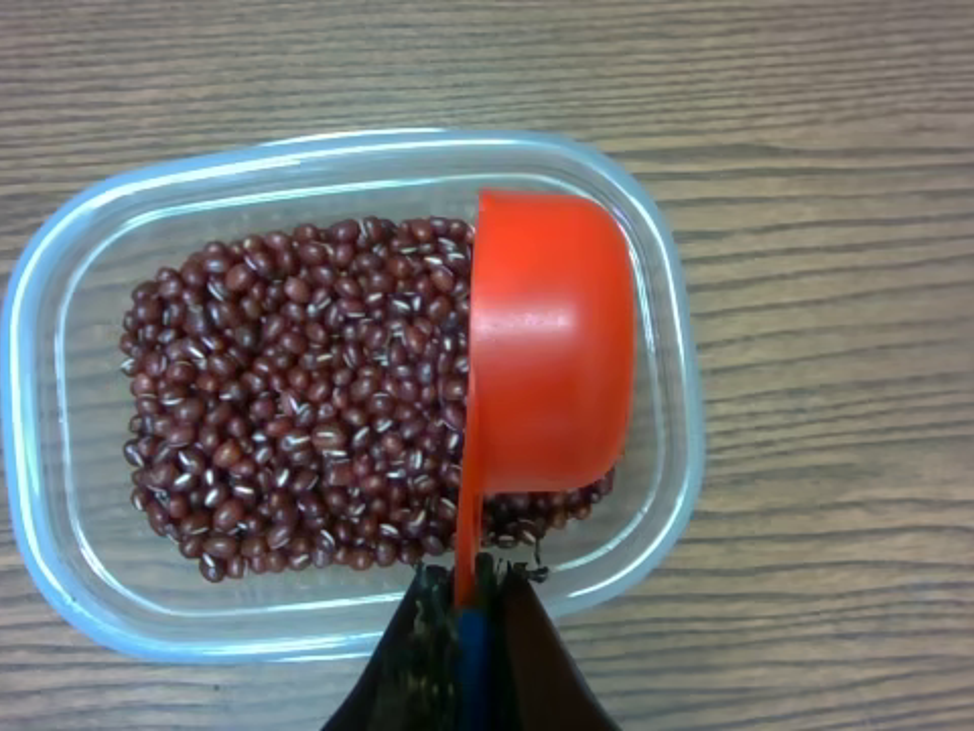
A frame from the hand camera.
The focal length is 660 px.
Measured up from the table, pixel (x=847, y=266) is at 0.000m.
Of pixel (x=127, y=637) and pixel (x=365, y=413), pixel (x=127, y=637) is higher.
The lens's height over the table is 0.224m.
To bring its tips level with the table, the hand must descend 0.127m.
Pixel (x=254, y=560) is 0.047m above the table.
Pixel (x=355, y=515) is 0.043m above the table.
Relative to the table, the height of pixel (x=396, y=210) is 0.048m.
